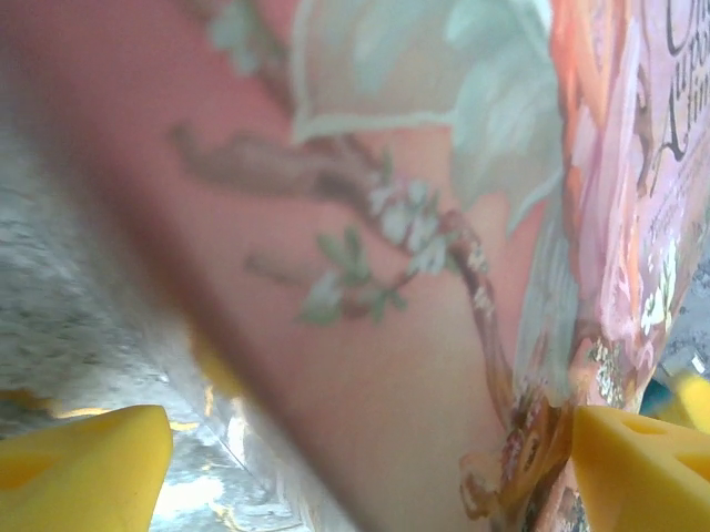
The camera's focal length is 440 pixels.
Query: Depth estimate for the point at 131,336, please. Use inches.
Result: Somewhere near 4in.
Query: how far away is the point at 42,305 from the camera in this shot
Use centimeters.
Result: It's about 9cm away.
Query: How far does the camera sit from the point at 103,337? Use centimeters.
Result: About 10cm.
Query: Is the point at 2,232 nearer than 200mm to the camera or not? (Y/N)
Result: Y
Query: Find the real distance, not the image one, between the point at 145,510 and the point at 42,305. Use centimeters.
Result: Approximately 5cm.
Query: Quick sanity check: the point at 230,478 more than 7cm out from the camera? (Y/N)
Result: Y
